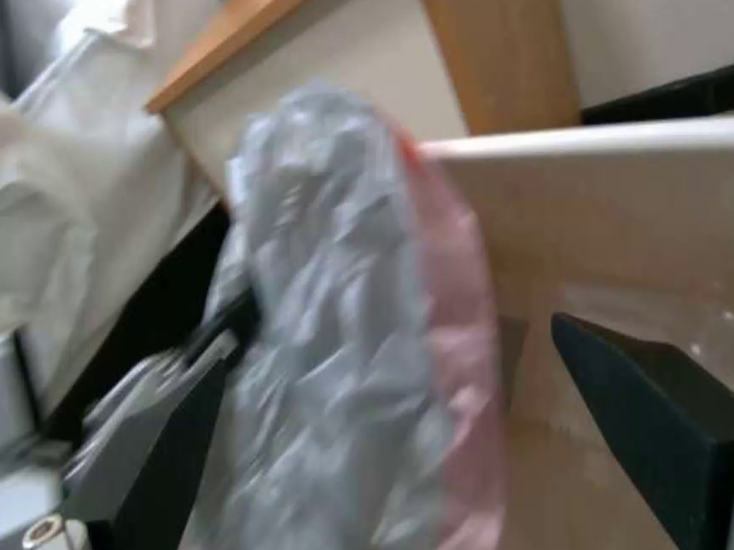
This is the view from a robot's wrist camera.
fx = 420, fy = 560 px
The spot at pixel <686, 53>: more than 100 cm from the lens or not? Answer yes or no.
No
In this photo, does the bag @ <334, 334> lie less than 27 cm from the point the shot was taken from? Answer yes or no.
Yes
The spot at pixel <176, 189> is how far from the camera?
59.0 cm
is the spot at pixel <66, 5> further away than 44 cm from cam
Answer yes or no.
Yes
